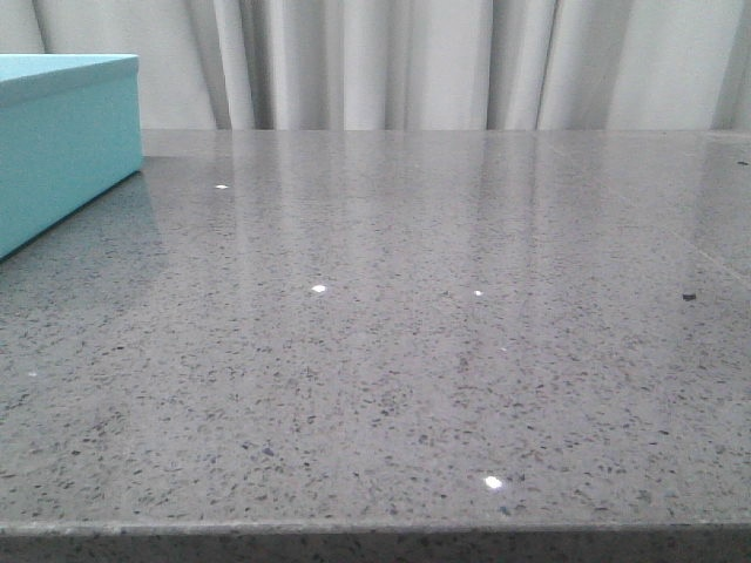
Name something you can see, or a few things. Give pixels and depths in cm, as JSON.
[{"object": "grey pleated curtain", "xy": [207, 65], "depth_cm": 78.8}]
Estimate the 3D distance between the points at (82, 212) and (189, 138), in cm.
34.6
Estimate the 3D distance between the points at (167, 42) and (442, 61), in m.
0.34
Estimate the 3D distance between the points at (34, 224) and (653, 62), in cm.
75.1
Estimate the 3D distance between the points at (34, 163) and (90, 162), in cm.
7.7
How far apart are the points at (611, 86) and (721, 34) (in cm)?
13.5
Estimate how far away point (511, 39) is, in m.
0.74
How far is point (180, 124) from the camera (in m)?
0.75
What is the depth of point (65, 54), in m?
0.74
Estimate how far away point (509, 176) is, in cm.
77.4
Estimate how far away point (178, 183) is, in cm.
76.7
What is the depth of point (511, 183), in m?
0.78
